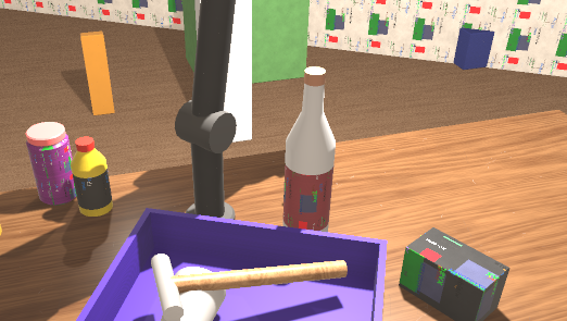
> How far away does the bottle near (310, 160) sit from the point where this was shot? Round it. Write numbers in words.
ninety-one centimetres
> Depth of the surface at (466, 312) from the viewer? Round it. Write numbers in words.
eighty-six centimetres
> Checking: how far is the jar near (51, 162) from the bottle near (310, 160)? Round it. Write numbers in words.
forty-six centimetres
> Which object lies further away from the lens, the surface at (29, 170) or the surface at (309, 315)?
the surface at (29, 170)
> Which would the camera see as farther away: the jar near (51, 162) or the surface at (227, 51)?
the jar near (51, 162)
> Compute the depth of the surface at (324, 246) in camera coordinates. Round it. Write numbers in words.
ninety-three centimetres
